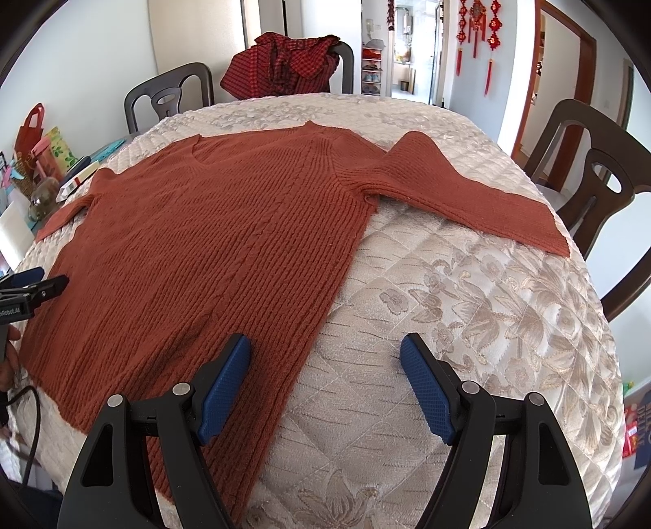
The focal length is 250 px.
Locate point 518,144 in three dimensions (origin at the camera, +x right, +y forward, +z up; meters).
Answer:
(1.543, 1.324, 1.020)

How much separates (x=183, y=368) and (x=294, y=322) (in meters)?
0.060

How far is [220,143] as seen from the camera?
0.278 meters

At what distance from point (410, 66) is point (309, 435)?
471.6cm

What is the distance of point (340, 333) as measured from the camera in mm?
118

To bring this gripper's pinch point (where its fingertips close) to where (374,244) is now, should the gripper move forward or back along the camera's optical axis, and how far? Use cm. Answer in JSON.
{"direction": "forward", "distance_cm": 2.7}

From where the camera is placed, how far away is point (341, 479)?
0.075 m

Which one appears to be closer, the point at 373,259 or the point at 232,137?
the point at 373,259

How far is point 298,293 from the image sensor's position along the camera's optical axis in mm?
127

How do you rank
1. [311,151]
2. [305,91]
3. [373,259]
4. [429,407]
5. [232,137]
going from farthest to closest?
[305,91], [232,137], [311,151], [373,259], [429,407]

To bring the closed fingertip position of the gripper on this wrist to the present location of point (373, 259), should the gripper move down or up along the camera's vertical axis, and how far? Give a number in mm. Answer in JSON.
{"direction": "up", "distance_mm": 44}

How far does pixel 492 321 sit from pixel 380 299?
0.224ft

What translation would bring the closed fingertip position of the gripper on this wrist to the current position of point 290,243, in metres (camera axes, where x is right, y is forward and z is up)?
(-0.021, 0.019, 0.054)

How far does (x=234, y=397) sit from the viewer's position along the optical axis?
0.279 feet

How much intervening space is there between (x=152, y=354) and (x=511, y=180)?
1.183 ft

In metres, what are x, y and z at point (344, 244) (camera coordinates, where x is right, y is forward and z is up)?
(0.013, 0.149, 0.017)

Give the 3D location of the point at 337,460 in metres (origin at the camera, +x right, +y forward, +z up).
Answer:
(0.006, 0.080, -0.076)

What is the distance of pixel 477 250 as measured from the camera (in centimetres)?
15.0

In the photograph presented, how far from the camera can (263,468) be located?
0.077 m

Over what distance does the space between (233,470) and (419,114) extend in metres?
0.524

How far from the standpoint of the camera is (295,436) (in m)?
0.088

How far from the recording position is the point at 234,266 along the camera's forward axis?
138mm

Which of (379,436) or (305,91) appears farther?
(305,91)

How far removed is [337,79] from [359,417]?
90.5cm

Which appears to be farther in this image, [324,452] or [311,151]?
[311,151]

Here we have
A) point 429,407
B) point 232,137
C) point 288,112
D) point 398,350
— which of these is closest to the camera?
point 429,407

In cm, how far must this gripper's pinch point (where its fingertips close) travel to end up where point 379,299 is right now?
3.6
